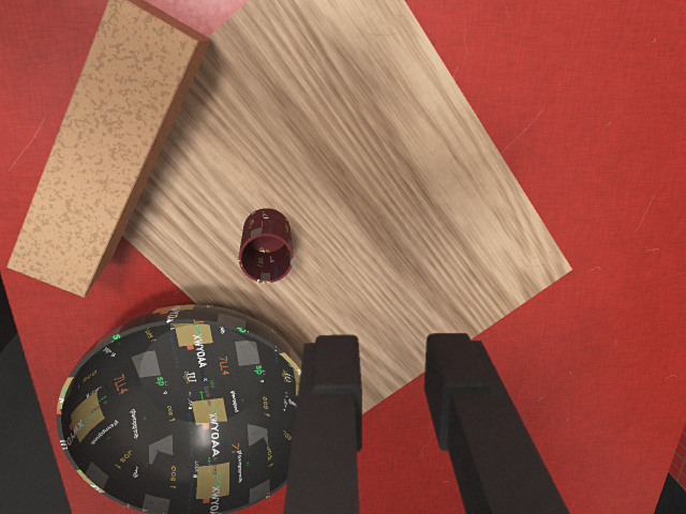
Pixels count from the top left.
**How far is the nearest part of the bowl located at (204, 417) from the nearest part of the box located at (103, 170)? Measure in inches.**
1.2

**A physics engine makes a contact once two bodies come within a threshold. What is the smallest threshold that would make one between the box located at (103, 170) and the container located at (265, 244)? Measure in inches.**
2.8

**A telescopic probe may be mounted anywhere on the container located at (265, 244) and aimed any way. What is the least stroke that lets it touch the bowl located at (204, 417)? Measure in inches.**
1.2

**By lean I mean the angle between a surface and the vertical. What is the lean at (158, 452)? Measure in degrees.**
41

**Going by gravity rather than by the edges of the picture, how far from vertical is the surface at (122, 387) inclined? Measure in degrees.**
52

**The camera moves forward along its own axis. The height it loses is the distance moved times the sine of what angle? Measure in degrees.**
65

